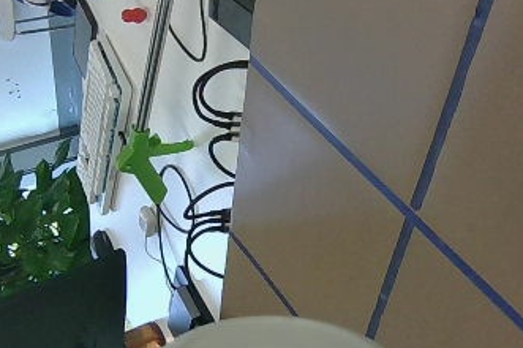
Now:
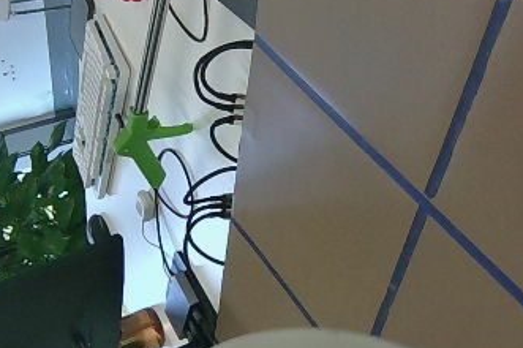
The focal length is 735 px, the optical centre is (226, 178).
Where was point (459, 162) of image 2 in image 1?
[440, 175]
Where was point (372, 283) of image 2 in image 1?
[363, 293]
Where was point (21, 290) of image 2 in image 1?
[26, 303]
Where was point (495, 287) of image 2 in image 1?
[477, 294]
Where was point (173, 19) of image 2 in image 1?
[172, 40]
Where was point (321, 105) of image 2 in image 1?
[312, 122]
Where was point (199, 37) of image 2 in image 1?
[198, 56]
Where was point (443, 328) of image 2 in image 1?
[430, 335]
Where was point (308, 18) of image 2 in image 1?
[299, 39]
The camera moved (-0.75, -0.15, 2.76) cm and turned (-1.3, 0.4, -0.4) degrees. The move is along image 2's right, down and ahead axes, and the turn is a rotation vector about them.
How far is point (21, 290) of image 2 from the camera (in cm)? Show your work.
In image 1: (26, 303)
Lens distortion: small
Without the rotation = (26, 303) rotated by (1.3, -0.4, 0.4) degrees = (20, 285)
Disparity in y = 285 - 290 = -5 px, too small to triangulate
Depth ≈ 98.9 cm
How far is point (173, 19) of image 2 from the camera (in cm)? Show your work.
In image 1: (172, 40)
Lens distortion: small
Without the rotation = (172, 40) rotated by (1.3, -0.4, 0.4) degrees = (168, 22)
Disparity in x = 168 - 173 = -5 px, too small to triangulate
Depth ≈ 98.5 cm
